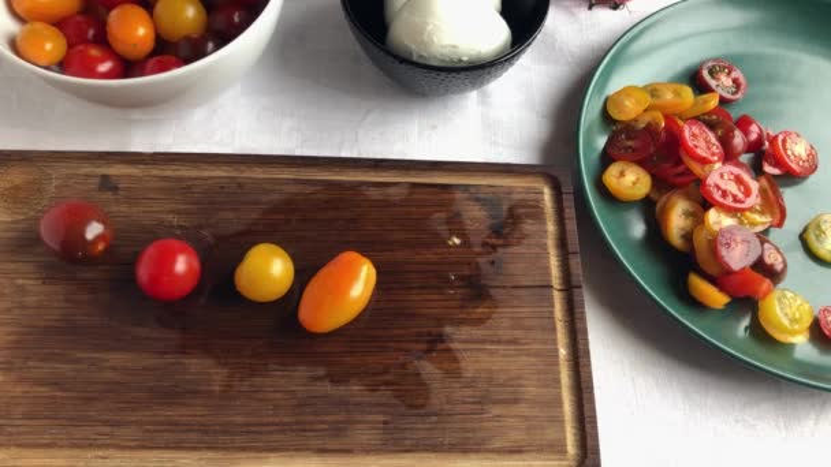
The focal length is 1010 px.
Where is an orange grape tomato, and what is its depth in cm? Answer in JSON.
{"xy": [336, 292], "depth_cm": 42.3}
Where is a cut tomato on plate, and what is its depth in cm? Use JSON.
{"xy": [730, 189], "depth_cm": 46.4}
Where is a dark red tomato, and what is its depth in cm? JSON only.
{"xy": [77, 230], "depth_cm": 43.2}
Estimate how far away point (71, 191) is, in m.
0.46
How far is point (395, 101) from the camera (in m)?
0.52
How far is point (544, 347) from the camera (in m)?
0.44
